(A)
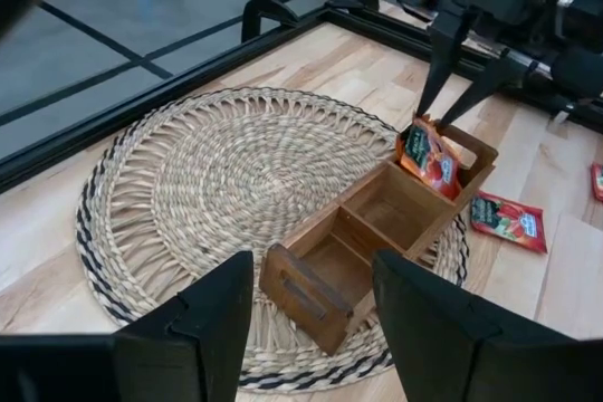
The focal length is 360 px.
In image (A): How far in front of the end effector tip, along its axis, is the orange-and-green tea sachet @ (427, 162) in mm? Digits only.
234

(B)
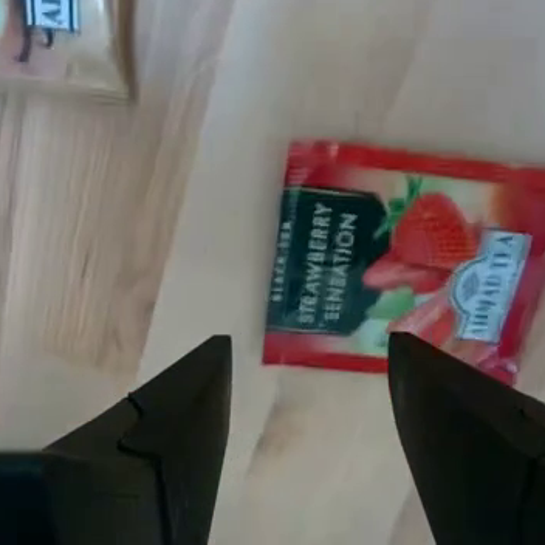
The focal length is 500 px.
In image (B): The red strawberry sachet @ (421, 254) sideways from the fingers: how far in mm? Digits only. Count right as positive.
31

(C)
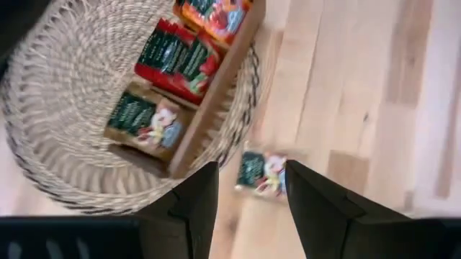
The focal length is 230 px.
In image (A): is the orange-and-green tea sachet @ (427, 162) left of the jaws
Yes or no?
no

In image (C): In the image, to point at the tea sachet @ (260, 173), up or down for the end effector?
down

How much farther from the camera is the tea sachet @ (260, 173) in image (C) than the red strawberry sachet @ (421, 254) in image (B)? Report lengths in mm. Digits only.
148

